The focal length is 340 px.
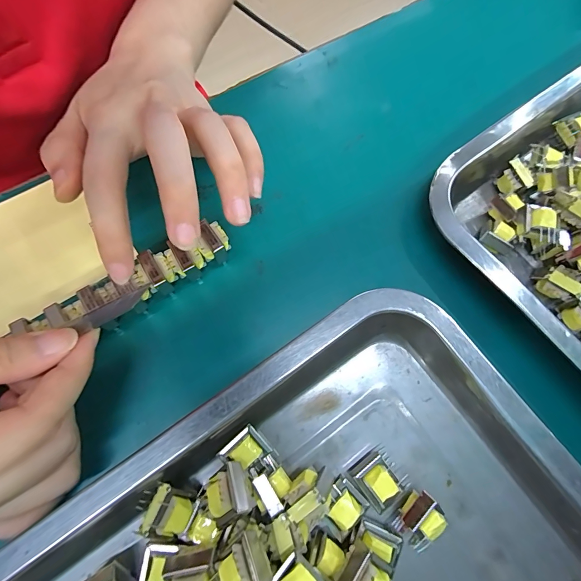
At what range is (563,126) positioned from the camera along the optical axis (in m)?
0.224

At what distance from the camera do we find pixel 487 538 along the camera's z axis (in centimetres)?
16.1

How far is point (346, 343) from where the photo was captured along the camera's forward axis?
0.178 metres

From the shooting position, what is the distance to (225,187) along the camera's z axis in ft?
0.501

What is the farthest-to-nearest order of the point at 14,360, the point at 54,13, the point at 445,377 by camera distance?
the point at 54,13 → the point at 445,377 → the point at 14,360

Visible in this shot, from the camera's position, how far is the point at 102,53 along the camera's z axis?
231mm

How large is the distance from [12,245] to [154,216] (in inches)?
3.54

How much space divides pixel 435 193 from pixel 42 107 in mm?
262

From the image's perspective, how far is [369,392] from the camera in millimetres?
180

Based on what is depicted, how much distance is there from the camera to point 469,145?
8.29 inches

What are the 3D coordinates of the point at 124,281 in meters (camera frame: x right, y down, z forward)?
(-0.082, -0.005, 0.170)

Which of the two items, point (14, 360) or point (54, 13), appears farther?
point (54, 13)

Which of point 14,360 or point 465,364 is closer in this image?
point 14,360

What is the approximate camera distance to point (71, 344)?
14.6 cm

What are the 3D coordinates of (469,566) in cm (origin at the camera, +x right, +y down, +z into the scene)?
(8.3, 12.9, 15.8)

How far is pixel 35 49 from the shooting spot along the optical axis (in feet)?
0.683

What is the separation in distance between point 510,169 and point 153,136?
0.201 m

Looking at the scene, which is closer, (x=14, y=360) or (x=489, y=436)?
(x=14, y=360)

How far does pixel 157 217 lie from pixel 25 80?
13.9cm

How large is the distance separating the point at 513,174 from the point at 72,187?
24.2 centimetres

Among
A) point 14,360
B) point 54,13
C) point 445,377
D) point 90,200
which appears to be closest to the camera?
point 14,360

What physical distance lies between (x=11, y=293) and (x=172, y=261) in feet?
0.302

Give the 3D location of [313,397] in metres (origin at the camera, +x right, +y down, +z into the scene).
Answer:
(0.012, 0.055, 0.178)
